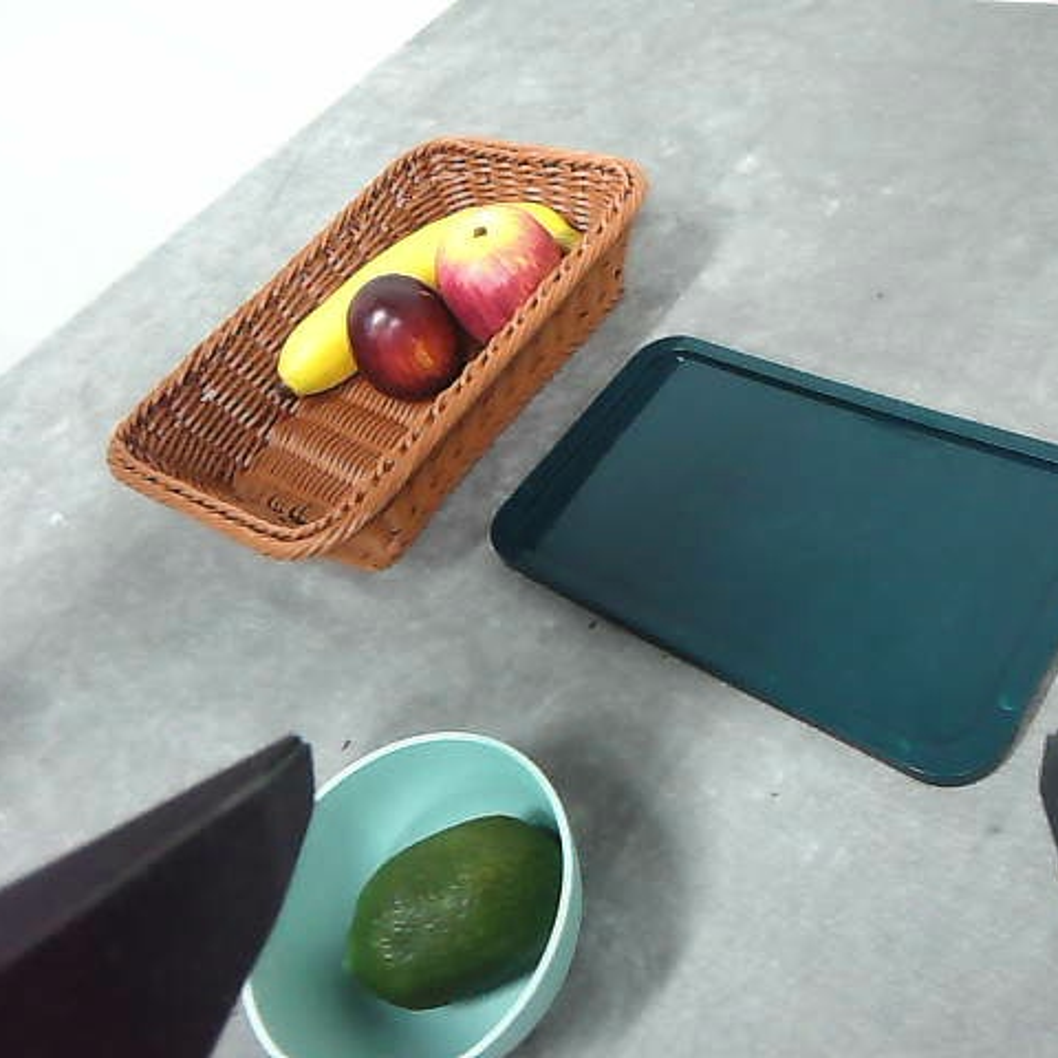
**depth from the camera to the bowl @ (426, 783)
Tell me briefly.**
37.8 cm.

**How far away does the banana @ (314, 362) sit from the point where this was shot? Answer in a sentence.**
That's 56.2 cm.

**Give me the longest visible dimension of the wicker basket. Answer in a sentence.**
I'd guess 28.8 cm.

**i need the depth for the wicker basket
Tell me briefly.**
57.1 cm.

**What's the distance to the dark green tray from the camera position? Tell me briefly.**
Around 42.6 cm.

